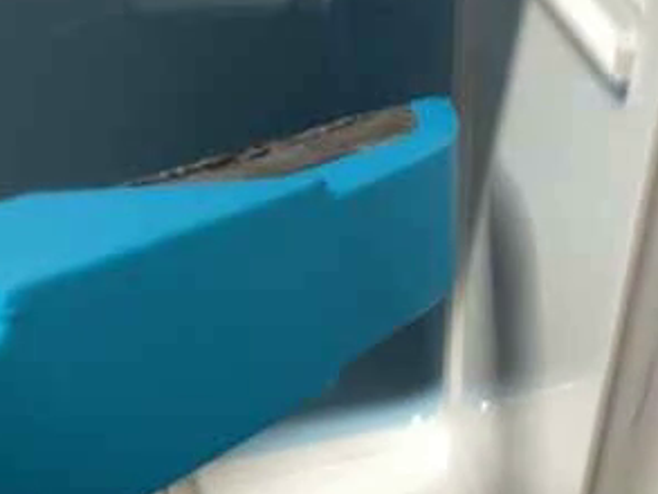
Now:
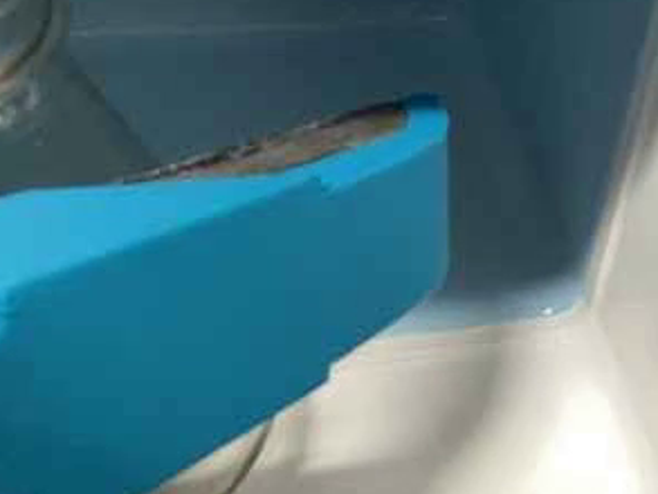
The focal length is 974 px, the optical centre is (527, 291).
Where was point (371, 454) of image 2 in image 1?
out of view
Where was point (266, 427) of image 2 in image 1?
out of view
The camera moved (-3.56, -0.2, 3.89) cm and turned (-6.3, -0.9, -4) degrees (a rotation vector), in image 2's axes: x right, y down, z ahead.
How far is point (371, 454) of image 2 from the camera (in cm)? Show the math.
Match in image 1: out of view, so can't triangulate
Depth ≈ 22.8 cm
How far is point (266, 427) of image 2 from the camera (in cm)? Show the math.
Match in image 1: out of view, so can't triangulate
Depth ≈ 22.6 cm
